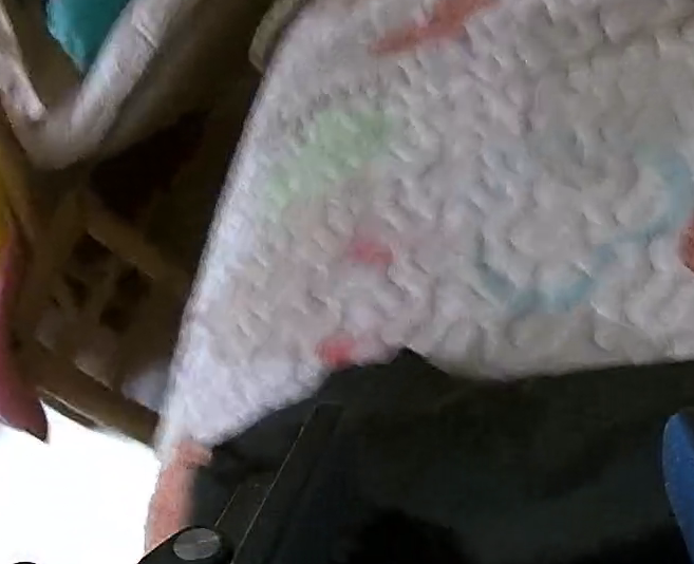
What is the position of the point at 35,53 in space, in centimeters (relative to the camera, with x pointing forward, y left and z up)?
(79.7, 45.3, 30.1)

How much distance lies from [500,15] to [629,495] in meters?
0.26

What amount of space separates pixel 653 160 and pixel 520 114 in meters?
0.08

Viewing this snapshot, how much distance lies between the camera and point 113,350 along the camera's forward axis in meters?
1.12

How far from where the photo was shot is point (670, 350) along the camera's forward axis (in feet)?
0.65

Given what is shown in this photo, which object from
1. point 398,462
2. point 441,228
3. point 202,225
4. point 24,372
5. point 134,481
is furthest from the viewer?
point 202,225

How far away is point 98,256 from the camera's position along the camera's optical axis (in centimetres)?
100.6

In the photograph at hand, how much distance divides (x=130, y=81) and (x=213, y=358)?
42.8 cm

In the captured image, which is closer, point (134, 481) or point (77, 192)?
point (77, 192)

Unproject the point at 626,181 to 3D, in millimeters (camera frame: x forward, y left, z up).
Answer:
(243, -112, 41)

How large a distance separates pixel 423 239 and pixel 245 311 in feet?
0.39

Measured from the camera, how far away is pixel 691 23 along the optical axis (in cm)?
25.0

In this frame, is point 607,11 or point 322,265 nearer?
point 607,11

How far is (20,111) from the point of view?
0.85 m

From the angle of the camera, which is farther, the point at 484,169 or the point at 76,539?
the point at 76,539

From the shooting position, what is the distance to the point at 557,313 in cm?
23.7

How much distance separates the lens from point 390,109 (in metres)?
0.37

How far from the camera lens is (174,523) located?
0.33 m

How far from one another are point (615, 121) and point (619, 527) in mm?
177

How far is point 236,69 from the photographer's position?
2.233 ft

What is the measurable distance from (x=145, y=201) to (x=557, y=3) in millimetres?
1094

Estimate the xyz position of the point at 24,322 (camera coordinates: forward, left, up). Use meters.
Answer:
(0.849, 0.466, -0.061)

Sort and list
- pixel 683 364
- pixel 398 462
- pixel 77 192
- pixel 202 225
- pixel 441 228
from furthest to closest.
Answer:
pixel 202 225 → pixel 77 192 → pixel 441 228 → pixel 398 462 → pixel 683 364
